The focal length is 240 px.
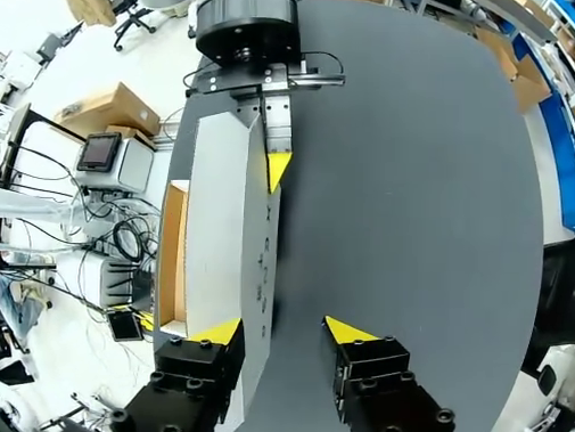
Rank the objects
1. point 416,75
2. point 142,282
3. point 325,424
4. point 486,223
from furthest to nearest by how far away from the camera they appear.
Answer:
point 142,282 > point 416,75 > point 486,223 > point 325,424

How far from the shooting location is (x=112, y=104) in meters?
0.801

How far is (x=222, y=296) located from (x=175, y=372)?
6.6cm

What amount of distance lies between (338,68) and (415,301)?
37.4cm

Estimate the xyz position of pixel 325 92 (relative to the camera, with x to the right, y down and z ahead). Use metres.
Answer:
(0.057, -0.190, 0.332)

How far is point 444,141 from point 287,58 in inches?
11.34

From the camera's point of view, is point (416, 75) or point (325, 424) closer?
point (325, 424)

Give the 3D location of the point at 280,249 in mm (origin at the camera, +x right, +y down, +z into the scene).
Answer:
(-9, 41, 299)

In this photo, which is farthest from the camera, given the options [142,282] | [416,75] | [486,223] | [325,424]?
[142,282]

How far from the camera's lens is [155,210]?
1021 mm

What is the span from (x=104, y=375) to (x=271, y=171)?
1.838 metres

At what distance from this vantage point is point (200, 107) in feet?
1.129

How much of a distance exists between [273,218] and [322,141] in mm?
146

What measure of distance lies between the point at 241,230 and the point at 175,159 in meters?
0.264

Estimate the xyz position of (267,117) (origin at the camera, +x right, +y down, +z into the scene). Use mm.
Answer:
(-17, -81, 187)

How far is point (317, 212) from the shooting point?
304 millimetres

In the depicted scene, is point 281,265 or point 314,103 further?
point 314,103

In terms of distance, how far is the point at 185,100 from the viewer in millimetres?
1237

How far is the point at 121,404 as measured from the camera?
0.941 m

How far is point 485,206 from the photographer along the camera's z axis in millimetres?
287

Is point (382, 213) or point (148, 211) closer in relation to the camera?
point (382, 213)

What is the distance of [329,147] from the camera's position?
317 mm

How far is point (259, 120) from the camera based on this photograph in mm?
173
